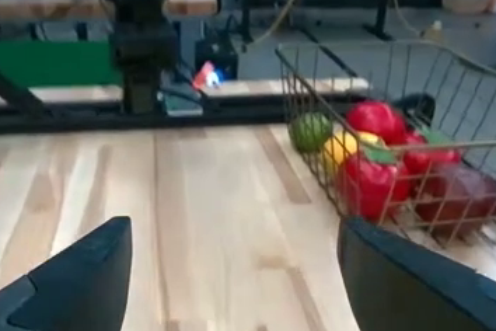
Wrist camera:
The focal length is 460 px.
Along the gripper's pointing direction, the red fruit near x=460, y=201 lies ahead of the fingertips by 270 mm.
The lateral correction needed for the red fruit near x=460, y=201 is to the right.
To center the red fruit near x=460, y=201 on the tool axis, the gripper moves 215 mm right and 117 mm down.
